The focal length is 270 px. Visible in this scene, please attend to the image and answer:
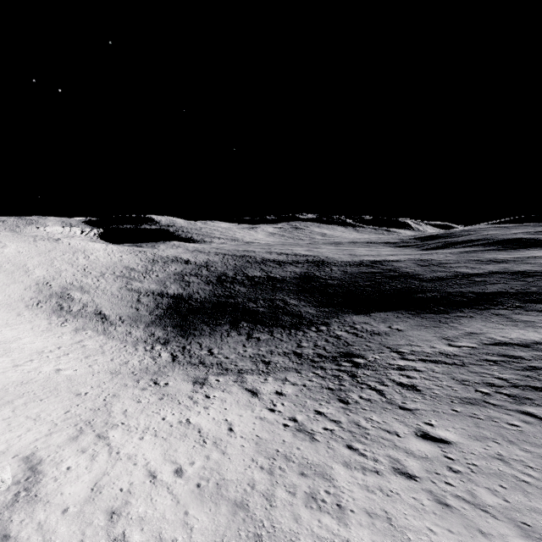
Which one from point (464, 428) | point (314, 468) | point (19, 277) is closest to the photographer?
point (314, 468)

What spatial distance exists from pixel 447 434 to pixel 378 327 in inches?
878

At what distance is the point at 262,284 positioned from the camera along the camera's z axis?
6475cm

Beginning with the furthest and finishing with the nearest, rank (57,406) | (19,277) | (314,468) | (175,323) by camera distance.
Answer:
1. (19,277)
2. (175,323)
3. (57,406)
4. (314,468)

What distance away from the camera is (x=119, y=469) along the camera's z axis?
36.5 feet

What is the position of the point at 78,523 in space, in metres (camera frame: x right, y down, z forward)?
(-5.85, 7.67, 8.23)

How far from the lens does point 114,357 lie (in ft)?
107

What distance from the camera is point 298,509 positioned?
28.9ft

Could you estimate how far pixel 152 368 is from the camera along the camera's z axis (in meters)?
29.3

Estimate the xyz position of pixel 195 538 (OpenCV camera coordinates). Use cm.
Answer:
(-217, 766, 777)

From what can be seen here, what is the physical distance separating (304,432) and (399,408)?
5.82 meters

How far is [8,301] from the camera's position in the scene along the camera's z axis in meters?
44.0

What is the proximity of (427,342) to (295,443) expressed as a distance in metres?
19.6

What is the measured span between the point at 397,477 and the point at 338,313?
33.4 meters

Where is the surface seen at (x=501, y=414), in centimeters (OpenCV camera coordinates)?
(1161, 722, 1363)

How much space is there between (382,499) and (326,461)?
273 centimetres

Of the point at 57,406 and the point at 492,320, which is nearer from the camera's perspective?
the point at 57,406

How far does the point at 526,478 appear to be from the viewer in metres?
9.45

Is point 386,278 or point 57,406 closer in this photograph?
point 57,406

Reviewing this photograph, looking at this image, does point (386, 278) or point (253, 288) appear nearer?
point (386, 278)

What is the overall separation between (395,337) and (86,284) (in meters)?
59.5

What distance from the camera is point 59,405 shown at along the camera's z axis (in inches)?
730

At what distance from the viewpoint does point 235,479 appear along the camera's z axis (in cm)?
1044
